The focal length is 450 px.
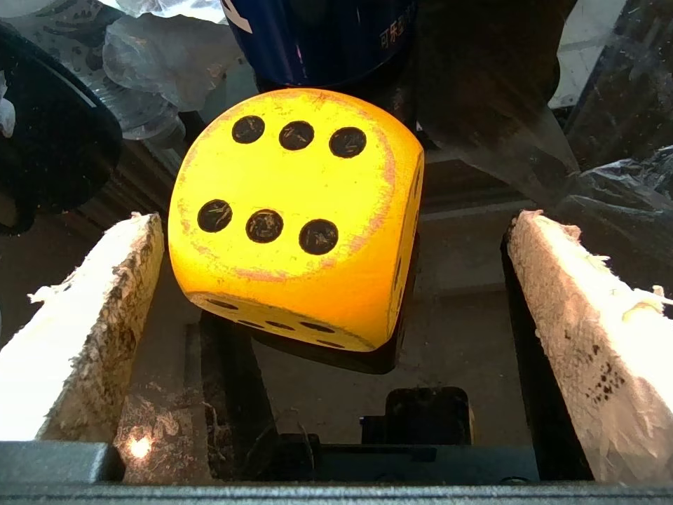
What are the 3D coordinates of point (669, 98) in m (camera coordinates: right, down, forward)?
(0.099, -0.046, 0.143)

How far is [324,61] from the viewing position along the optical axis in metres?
0.15

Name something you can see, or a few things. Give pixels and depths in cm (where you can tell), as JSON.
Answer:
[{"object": "yellow die", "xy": [294, 217]}, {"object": "blue can", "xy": [322, 38], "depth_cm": 14.4}]

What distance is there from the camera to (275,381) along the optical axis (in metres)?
0.13

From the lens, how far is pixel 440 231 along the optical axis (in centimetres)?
14.0

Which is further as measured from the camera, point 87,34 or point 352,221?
point 87,34

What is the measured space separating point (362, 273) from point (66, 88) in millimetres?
189

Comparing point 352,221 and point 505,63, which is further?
point 505,63

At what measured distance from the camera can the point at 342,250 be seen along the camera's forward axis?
0.09 m

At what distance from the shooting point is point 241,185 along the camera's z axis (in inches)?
3.96

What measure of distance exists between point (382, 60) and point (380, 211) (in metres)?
0.09

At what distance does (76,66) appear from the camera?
0.21 metres

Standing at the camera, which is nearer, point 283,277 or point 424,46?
point 283,277

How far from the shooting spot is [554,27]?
0.16 metres

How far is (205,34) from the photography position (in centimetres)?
19.2

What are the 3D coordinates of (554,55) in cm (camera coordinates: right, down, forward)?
(7.3, -6.6, 15.8)

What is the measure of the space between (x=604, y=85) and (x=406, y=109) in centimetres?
6.2

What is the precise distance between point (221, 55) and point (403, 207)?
13.3cm
